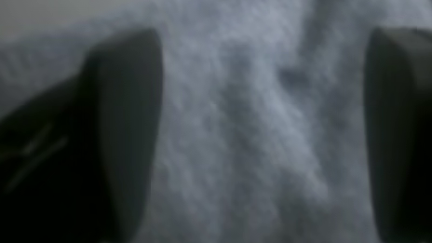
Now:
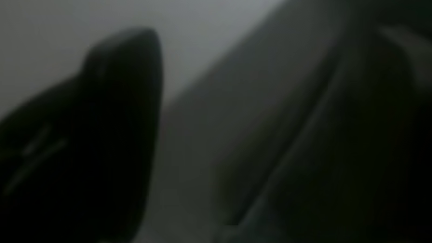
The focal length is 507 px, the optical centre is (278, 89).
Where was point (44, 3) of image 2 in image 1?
out of view
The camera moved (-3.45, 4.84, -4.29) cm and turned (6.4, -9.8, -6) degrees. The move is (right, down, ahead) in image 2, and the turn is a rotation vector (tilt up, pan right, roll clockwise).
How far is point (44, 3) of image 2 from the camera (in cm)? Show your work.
In image 1: out of view, so can't triangulate
Depth: about 19.8 cm
